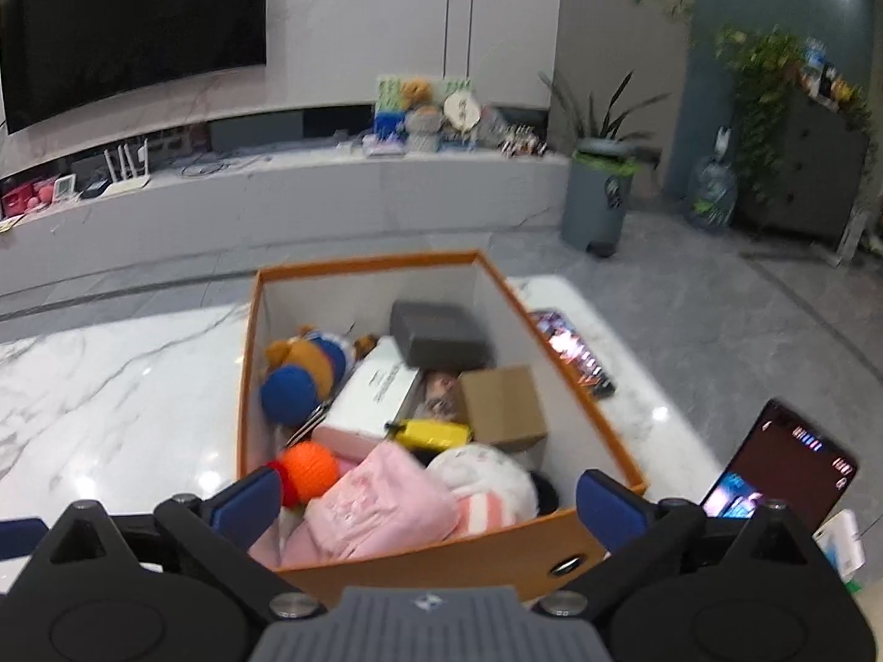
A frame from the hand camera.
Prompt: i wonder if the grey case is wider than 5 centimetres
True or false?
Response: true

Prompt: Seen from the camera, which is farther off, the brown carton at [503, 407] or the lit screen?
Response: the brown carton

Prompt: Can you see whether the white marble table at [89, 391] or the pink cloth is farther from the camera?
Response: the white marble table

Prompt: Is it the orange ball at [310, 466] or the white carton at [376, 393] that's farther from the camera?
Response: the white carton

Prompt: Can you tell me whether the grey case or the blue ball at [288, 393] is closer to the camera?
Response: the blue ball

